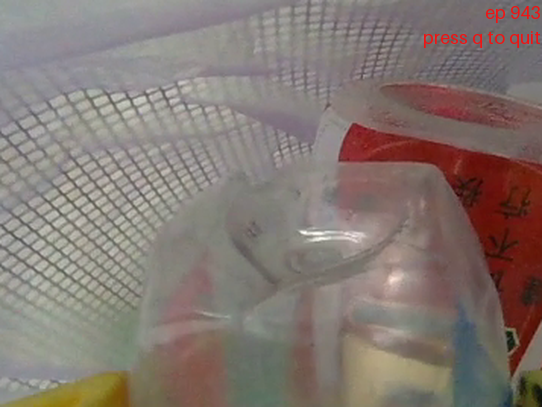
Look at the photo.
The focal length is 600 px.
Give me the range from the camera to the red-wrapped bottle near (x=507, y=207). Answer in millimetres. around 112 millimetres
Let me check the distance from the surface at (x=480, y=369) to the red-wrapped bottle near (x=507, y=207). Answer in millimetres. around 39 millimetres
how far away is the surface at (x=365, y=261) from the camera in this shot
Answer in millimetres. around 87 millimetres
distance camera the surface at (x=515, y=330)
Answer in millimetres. around 118 millimetres
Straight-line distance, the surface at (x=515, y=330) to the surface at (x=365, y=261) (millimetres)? around 50 millimetres
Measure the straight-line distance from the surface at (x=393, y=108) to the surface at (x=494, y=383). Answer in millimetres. around 62 millimetres
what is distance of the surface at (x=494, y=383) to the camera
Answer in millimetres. around 86 millimetres
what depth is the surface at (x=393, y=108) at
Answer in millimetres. around 126 millimetres
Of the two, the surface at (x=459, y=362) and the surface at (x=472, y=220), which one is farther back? the surface at (x=472, y=220)
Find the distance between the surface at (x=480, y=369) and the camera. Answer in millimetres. around 84 millimetres
